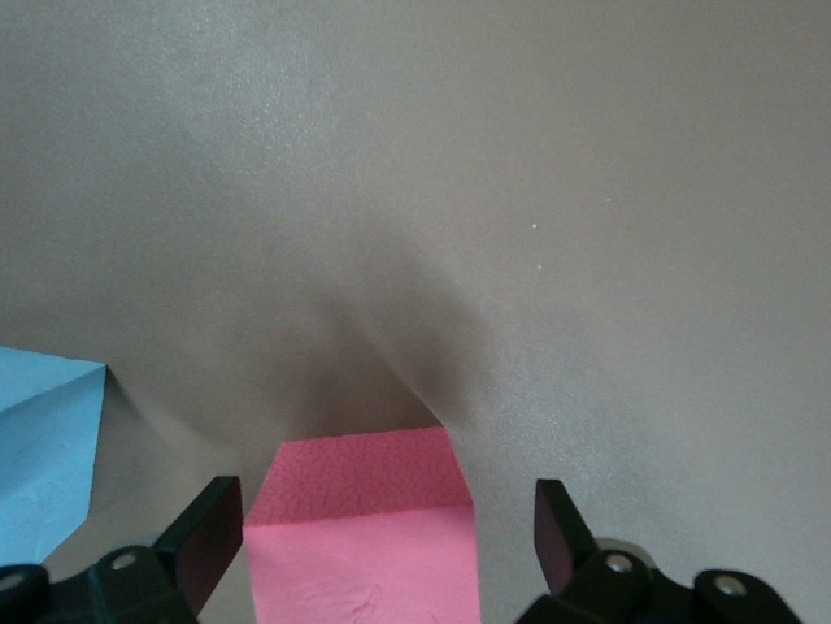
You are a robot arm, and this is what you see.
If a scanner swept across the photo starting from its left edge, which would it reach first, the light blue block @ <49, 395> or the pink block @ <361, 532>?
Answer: the light blue block
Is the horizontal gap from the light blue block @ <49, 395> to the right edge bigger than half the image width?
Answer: yes
